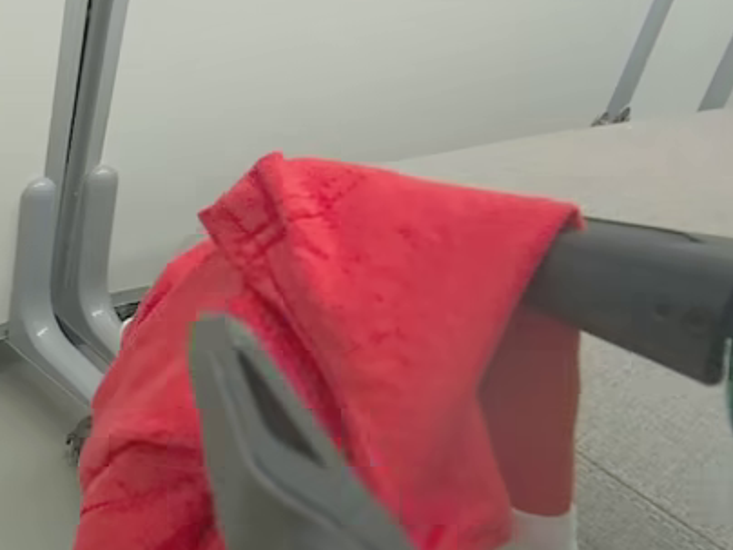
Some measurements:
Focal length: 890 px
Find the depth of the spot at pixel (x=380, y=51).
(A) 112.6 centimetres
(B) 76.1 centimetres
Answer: A
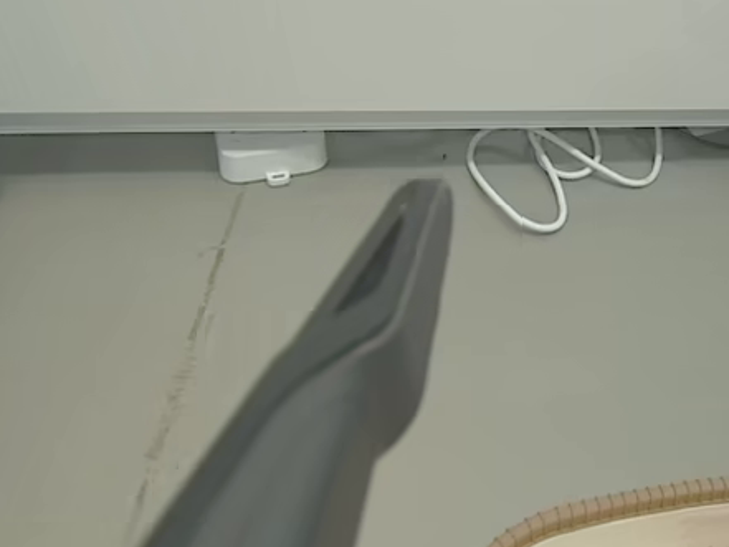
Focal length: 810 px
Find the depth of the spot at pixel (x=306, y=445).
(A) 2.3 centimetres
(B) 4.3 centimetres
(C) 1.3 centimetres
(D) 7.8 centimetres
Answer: D
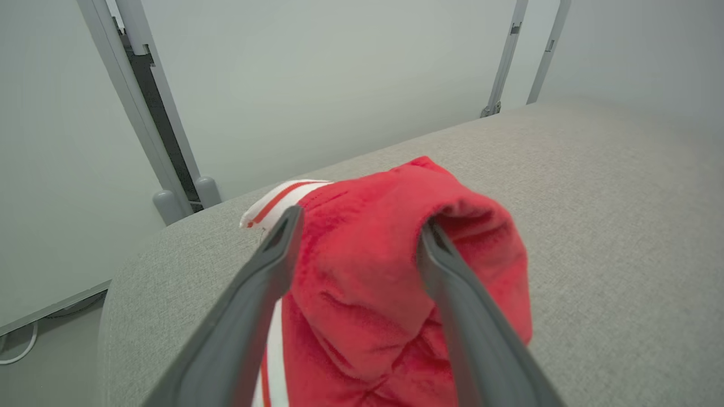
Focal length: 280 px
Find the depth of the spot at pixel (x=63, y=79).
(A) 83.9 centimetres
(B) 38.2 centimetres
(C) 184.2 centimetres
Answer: B
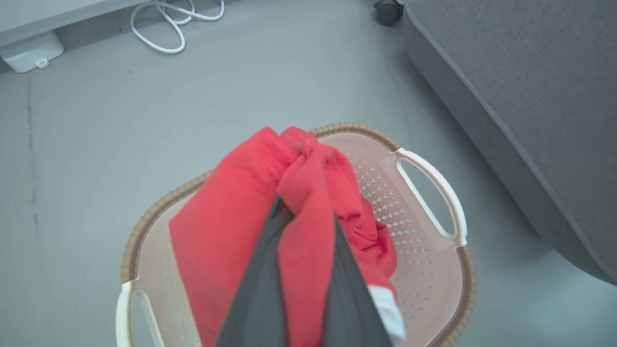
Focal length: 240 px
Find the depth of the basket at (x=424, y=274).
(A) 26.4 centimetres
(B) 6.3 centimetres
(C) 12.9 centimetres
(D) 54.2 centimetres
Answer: A
